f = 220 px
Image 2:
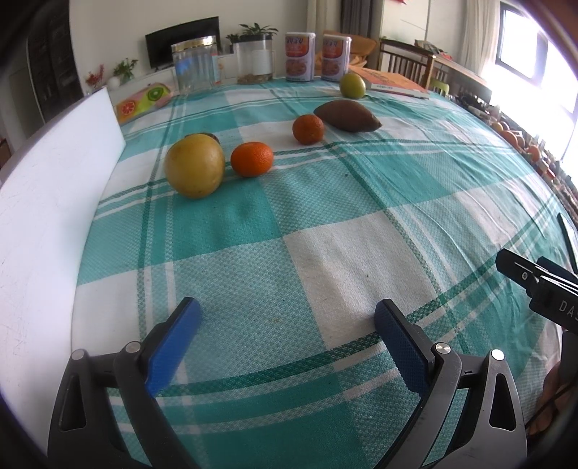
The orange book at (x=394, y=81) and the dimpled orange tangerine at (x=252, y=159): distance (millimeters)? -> 501 mm.
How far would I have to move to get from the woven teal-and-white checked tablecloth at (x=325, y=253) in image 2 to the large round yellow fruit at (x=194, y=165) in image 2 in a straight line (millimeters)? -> 105 mm.
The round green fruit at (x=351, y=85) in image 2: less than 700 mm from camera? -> Yes.
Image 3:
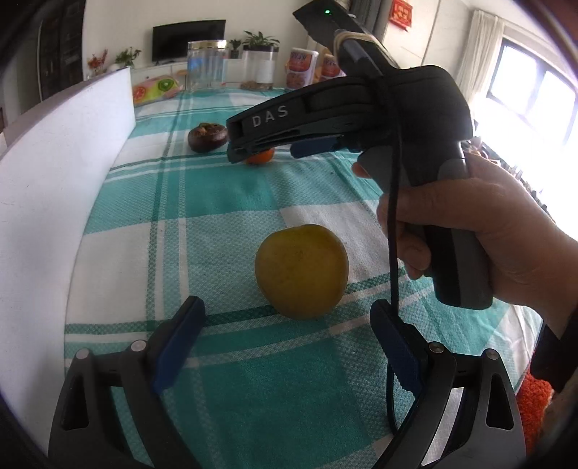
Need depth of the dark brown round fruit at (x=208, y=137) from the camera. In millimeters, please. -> 205 mm.
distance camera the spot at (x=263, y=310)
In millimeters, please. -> 122 mm.
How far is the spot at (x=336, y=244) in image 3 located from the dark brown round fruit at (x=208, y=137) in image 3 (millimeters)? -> 181 mm.
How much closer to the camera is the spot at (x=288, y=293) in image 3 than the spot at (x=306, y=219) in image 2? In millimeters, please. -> 56 mm.
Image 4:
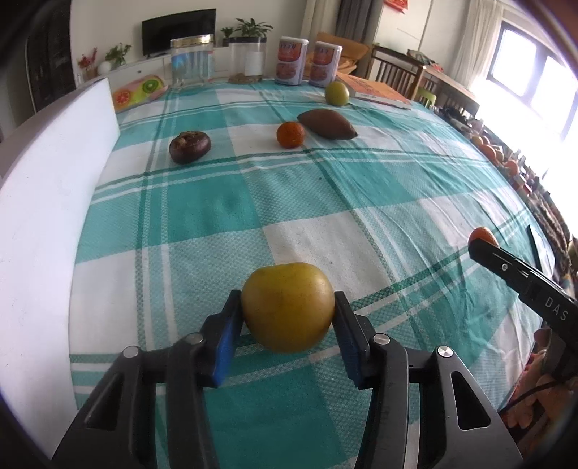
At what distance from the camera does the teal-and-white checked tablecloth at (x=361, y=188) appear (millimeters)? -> 217 mm.
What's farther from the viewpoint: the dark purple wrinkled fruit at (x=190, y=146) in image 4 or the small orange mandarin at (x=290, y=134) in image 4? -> The small orange mandarin.
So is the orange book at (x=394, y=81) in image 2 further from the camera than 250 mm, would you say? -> Yes.
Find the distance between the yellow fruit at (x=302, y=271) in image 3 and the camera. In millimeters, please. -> 94 mm.
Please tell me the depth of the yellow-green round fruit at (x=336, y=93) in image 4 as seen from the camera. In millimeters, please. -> 347 mm.
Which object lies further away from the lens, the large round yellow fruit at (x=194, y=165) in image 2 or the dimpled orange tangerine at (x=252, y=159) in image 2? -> The dimpled orange tangerine.
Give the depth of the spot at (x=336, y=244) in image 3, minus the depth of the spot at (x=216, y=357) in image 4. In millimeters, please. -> 35 mm.
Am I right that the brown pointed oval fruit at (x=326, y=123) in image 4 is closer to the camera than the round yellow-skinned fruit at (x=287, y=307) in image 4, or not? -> No.
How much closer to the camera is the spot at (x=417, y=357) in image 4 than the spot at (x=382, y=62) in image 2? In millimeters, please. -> 1522 mm.
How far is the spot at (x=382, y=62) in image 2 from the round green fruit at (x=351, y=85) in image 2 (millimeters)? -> 2187 mm.
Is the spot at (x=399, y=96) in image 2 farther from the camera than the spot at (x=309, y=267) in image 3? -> Yes.
